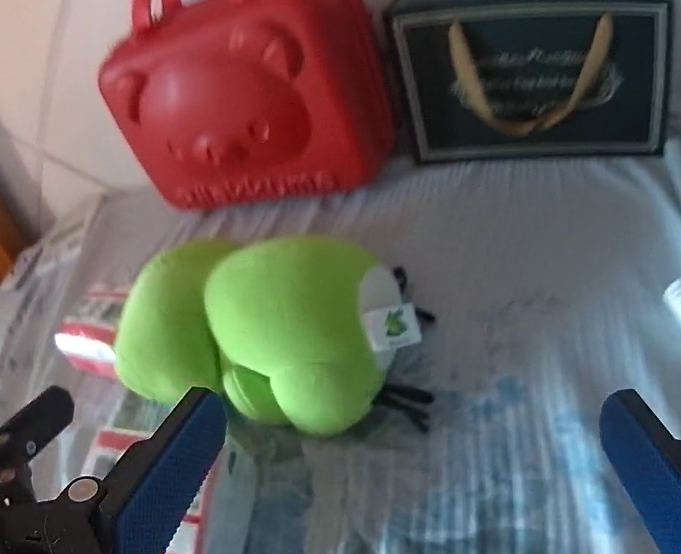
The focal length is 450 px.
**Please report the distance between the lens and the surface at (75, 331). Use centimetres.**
36.3 cm, roughly.

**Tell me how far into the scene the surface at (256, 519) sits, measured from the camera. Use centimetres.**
Looks like 25.9 cm.

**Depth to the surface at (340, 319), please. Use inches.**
It's 9.8 in away.

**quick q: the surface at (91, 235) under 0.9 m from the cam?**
yes

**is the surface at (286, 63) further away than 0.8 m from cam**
no

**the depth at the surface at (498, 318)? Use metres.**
I'd say 0.314 m.

